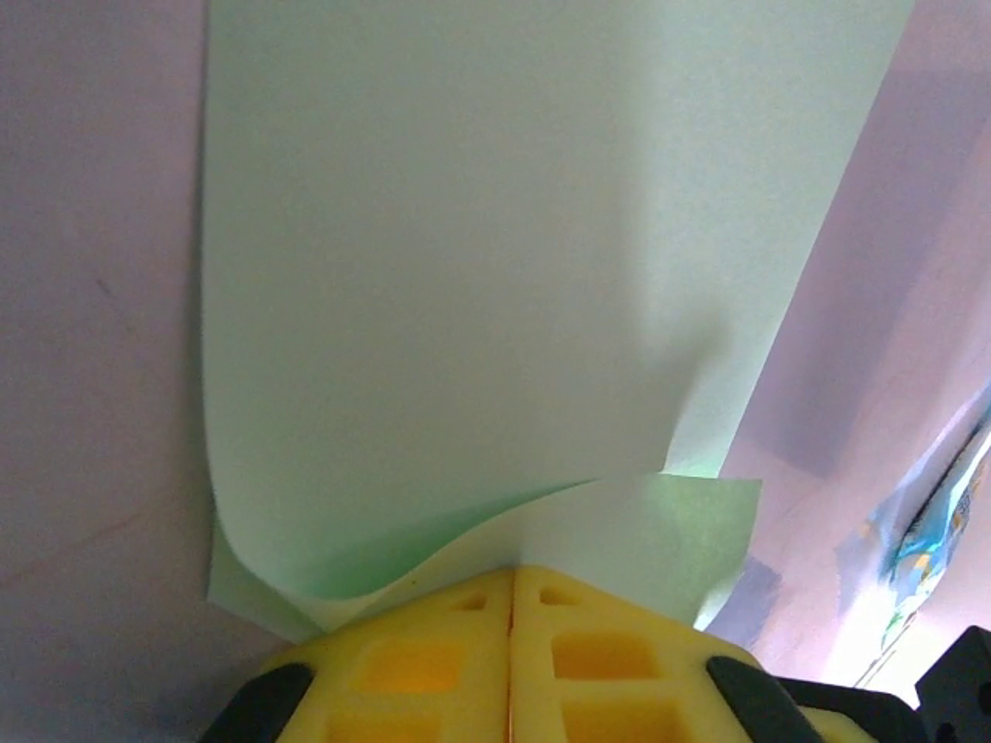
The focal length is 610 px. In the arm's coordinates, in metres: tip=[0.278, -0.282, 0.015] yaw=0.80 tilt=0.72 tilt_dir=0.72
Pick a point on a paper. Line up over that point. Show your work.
Paper: pixel (511, 231)
Going straight down, the gripper lands at: (502, 593)
Error right in the picture: about 0.002 m
Error up in the picture: about 0.057 m
Picture right, in the arm's axes = (cos(yaw), sin(yaw)) = (cos(0.80), sin(0.80)) = (0.697, 0.717)
Picture up, in the arm's axes = (-sin(yaw), cos(yaw)) = (-0.717, 0.697)
Move = error right * picture right + error up * picture up = 0.002 * (0.697, 0.717) + 0.057 * (-0.717, 0.697) = (-0.039, 0.041) m
Goal = tip + move = (0.278, -0.282) + (-0.039, 0.041) = (0.239, -0.241) m
Length of the move = sqrt((-0.039)^2 + 0.041^2) = 0.057 m
Lined up already (within 0.02 m)? 0.057 >= 0.02, so no
